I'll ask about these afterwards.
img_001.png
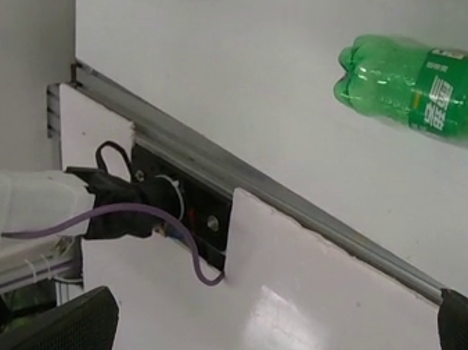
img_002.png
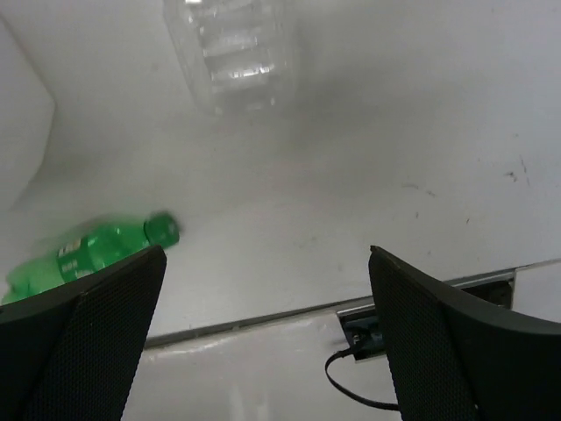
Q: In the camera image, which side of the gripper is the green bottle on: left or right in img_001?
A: Right.
